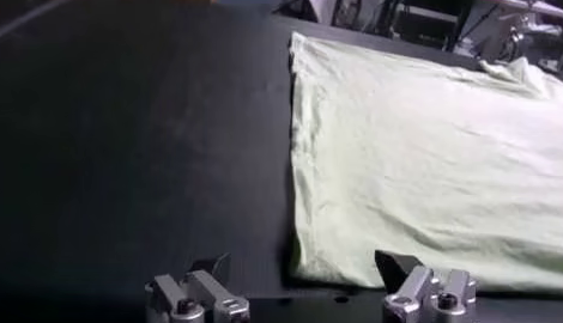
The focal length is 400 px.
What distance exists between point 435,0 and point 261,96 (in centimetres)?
387.0

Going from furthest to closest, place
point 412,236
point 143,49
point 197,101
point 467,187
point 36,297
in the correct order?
point 143,49
point 197,101
point 467,187
point 412,236
point 36,297

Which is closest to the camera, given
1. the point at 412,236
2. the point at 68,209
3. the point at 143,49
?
the point at 68,209

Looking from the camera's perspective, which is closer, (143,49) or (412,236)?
(412,236)

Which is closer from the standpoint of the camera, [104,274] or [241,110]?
[104,274]

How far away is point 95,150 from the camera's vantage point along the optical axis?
0.29 meters

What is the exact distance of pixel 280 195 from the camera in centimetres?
28.7

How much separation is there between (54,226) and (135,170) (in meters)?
0.07

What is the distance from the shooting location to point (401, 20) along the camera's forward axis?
3878 mm

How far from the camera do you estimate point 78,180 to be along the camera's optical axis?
25.9 cm

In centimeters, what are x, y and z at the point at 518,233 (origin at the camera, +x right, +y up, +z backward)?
(18.1, -5.5, -29.4)

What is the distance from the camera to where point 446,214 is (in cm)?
30.1

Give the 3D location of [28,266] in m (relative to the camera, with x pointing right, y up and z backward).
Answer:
(-0.129, -0.053, -0.201)

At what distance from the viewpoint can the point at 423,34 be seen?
3.89 m

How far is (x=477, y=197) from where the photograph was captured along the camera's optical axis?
326 mm

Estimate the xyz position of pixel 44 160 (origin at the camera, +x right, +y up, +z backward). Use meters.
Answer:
(-0.160, 0.000, -0.268)

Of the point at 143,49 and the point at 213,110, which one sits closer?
the point at 213,110

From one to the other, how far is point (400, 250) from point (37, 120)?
286 millimetres

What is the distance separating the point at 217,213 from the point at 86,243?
7.8 centimetres

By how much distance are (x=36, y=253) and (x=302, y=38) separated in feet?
1.50

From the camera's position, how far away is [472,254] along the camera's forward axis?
0.27m

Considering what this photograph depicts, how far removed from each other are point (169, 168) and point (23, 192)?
91 mm

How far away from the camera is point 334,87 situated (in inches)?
18.01
